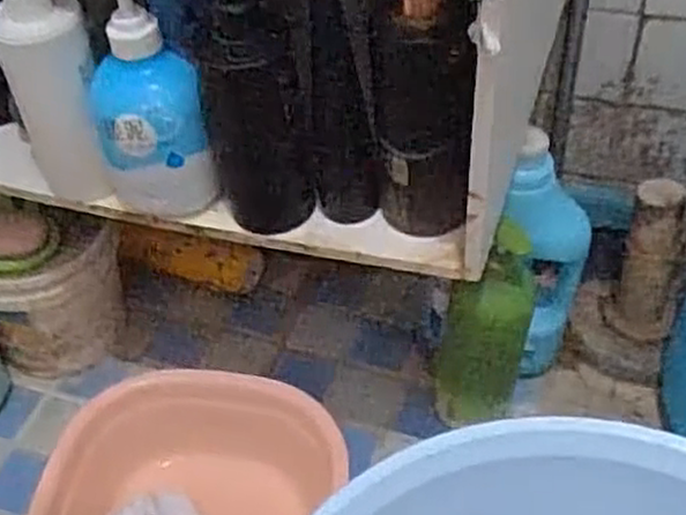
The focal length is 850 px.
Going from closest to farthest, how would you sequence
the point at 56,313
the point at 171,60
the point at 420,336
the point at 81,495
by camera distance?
the point at 171,60
the point at 81,495
the point at 56,313
the point at 420,336

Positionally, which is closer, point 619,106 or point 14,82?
point 14,82

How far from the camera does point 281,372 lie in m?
1.05

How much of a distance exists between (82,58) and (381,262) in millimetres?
270

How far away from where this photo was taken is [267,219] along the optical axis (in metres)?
0.68

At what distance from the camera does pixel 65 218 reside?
0.88m

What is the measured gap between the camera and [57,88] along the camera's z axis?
25.42 inches

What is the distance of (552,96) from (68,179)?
1.744ft

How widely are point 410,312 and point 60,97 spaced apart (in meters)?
0.49

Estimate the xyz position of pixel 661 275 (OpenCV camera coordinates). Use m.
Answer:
(0.344, 0.020, 0.928)

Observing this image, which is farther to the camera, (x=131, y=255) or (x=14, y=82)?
(x=131, y=255)

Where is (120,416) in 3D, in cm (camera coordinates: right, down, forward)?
(-22.0, 15.7, 82.4)

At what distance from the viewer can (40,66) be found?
0.64 metres

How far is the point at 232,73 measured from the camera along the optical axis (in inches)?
24.31

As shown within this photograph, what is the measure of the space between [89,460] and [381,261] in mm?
372

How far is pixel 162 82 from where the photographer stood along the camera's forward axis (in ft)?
2.01

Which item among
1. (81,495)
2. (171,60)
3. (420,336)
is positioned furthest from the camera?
(420,336)

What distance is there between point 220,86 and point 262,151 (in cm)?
6.0

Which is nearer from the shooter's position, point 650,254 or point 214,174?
point 214,174

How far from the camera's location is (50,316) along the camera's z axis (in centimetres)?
87.2

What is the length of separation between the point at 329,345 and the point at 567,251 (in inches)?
13.08

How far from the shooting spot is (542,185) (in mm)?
784

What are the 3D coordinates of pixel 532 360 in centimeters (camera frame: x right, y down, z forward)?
(20.8, 11.4, 93.1)
